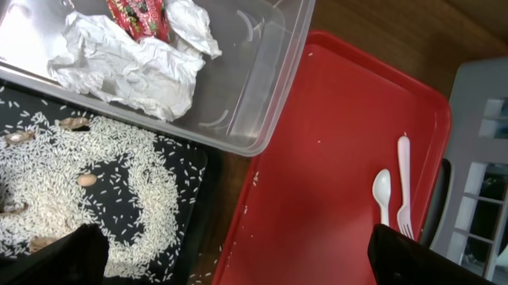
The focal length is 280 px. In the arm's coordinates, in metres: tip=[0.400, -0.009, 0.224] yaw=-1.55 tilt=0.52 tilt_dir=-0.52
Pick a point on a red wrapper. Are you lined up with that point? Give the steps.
Red wrapper: at (135, 4)
Spot straight below the gripper: (180, 167)
Offset right in the image ≈ -0.049 m
Offset up in the image ≈ 0.165 m
Image right, in the arm's axes = (cos(yaw), sin(yaw)) = (cos(-1.55), sin(-1.55)) = (0.021, -1.000)
Image up, in the arm's axes = (-sin(yaw), cos(yaw)) = (1.000, 0.021)
Move = offset right · image right + offset up · image up = -0.049 · (0.021, -1.000) + 0.165 · (1.000, 0.021) = (0.164, 0.052) m
New position = tip + move = (0.400, -0.009) + (0.164, 0.052) = (0.564, 0.043) m
Distance to move = √(0.164² + 0.052²) = 0.172 m
Lined up (within 0.02 m)? 0.172 ≥ 0.02, so no
